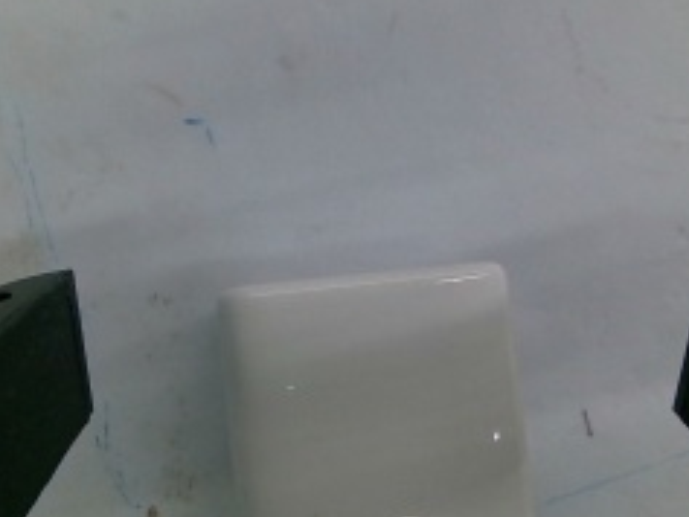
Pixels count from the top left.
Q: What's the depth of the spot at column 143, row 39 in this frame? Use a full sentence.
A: By my estimate, the spot at column 143, row 39 is 12.3 cm from the camera.
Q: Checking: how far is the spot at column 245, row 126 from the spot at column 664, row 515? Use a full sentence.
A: From the spot at column 245, row 126 to the spot at column 664, row 515 it is 11.0 cm.
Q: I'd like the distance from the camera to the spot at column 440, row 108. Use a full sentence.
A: The z-distance from the camera to the spot at column 440, row 108 is 12.5 cm.
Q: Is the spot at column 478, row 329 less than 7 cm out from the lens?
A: No.
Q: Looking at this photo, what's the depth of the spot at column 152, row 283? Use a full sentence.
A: The spot at column 152, row 283 appears at a camera distance of 11.9 cm.
